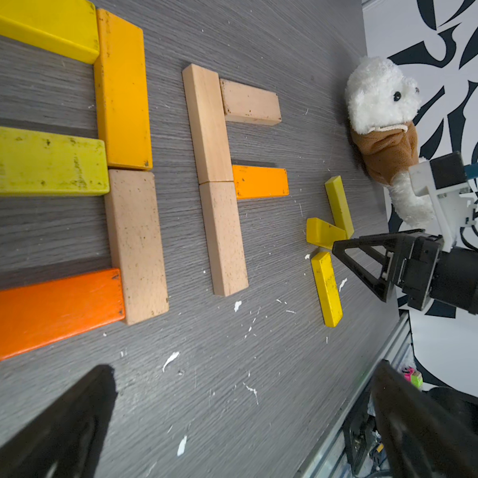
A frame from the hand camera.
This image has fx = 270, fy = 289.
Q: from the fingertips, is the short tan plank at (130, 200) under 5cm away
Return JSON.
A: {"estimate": false}
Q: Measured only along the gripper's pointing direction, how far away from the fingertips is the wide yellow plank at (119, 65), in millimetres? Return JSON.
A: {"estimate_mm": 133}
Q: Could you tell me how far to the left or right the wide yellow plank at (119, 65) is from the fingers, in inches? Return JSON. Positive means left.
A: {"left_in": 2.9}
